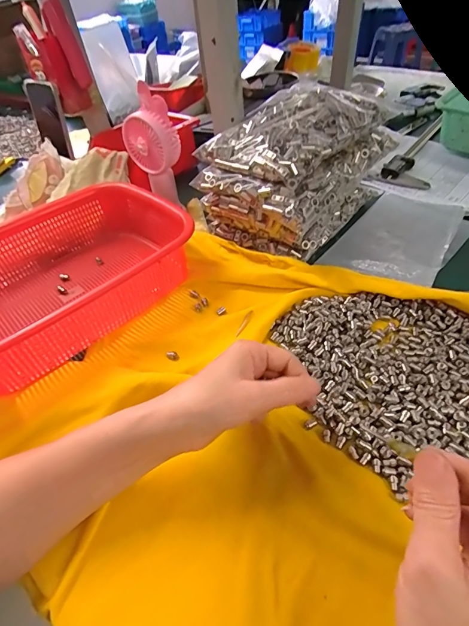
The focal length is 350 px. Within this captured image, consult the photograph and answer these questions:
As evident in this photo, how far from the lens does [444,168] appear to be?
1.872ft

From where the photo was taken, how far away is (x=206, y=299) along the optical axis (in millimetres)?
405

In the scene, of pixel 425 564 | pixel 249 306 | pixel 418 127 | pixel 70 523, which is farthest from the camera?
pixel 418 127

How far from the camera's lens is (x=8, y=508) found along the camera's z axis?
0.220 metres

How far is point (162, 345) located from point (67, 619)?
0.214 metres

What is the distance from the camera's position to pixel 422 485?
0.172m

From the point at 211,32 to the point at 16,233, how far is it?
0.321 m

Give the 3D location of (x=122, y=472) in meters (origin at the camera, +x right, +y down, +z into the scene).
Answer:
(-0.074, 0.106, 0.233)

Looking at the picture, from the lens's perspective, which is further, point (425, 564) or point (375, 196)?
point (375, 196)

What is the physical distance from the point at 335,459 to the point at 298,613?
0.100 metres

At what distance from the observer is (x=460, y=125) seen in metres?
0.564

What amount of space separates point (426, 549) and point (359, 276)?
282 millimetres

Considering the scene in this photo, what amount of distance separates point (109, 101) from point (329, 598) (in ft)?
2.718

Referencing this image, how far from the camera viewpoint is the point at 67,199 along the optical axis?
0.459 m

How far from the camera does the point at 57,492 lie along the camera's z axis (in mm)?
226

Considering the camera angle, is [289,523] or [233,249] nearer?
[289,523]

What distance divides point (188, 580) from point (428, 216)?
0.497 metres

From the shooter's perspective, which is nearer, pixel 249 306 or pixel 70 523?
pixel 70 523

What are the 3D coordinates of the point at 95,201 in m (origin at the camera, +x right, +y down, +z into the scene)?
(-0.189, -0.151, 0.477)

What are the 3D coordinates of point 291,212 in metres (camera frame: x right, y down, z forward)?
(0.058, -0.103, 0.362)

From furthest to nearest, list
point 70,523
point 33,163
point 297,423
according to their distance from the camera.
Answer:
point 33,163, point 297,423, point 70,523

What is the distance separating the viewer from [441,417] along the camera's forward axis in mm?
285

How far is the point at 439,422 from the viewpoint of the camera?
0.286 meters
